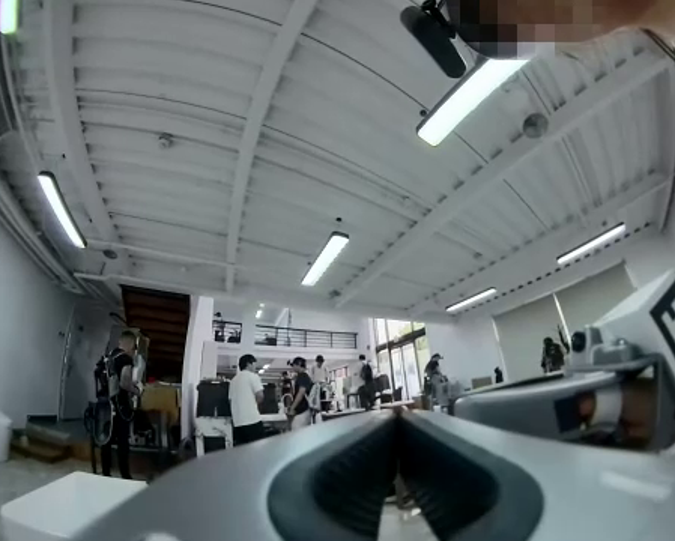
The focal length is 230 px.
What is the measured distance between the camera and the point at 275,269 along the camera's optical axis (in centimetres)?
345.5

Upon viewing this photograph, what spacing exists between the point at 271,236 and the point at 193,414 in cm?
289.9

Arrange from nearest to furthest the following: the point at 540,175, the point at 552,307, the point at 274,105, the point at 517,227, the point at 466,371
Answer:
the point at 274,105 < the point at 540,175 < the point at 517,227 < the point at 552,307 < the point at 466,371

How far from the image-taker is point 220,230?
2682 millimetres

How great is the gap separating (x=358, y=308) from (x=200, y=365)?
3.218 metres

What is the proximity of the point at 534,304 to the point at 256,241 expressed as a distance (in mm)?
5060

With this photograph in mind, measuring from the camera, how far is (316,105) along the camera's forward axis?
150.5 centimetres

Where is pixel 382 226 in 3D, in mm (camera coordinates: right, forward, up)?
(515, 2641, 529)

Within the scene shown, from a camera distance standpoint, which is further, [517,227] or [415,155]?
[517,227]

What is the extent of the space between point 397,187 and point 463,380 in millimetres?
4436

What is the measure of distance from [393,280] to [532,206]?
93.54 inches

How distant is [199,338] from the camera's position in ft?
12.477

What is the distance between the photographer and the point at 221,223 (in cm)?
257.9

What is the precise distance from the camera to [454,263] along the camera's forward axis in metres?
3.284

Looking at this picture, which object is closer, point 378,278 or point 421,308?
point 378,278

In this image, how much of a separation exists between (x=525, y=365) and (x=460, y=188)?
4127 millimetres

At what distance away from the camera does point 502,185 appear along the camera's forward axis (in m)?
1.921

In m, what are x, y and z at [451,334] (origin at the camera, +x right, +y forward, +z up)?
(2.615, 4.686, -1.475)

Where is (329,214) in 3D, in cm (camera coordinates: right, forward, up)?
(-9.0, 249.4, 60.9)

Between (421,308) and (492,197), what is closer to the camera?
(492,197)

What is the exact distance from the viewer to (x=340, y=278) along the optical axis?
12.368 ft

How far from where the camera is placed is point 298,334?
17.280 ft

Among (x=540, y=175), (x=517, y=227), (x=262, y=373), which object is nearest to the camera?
(x=540, y=175)
